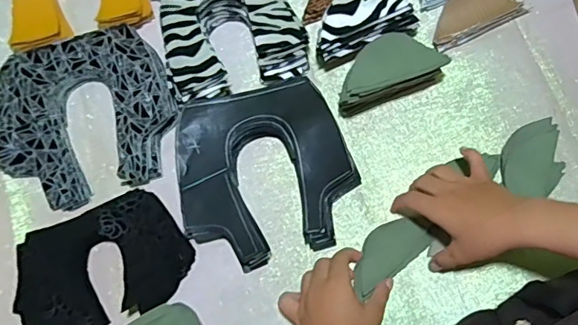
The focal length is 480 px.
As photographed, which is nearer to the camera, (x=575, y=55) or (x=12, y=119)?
(x=575, y=55)

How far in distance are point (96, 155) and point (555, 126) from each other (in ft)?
1.778

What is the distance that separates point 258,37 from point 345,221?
22.7cm

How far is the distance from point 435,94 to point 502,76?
85 millimetres

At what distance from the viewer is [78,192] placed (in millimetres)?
597

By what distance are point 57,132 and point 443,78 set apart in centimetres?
44.9

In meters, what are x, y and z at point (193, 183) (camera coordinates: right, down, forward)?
(-0.097, 0.021, 0.558)

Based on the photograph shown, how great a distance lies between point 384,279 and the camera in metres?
0.509

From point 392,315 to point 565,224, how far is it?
215 mm

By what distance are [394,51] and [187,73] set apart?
0.759 ft

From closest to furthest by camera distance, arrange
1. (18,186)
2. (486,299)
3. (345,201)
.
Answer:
(486,299)
(345,201)
(18,186)

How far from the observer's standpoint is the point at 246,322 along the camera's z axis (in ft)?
1.771

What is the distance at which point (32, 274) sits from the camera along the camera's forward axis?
55.8 cm

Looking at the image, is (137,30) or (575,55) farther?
(137,30)

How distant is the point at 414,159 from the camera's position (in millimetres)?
542

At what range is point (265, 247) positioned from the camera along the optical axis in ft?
1.725

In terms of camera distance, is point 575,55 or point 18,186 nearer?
point 575,55

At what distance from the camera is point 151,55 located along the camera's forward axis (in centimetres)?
59.6

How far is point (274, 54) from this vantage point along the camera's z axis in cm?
55.6

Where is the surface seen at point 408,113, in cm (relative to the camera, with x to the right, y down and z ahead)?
(14.5, -5.9, 55.5)

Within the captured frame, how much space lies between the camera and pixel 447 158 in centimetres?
53.3

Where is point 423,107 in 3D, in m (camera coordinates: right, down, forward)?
(0.164, -0.066, 0.554)

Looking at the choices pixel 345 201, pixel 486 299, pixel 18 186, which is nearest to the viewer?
pixel 486 299
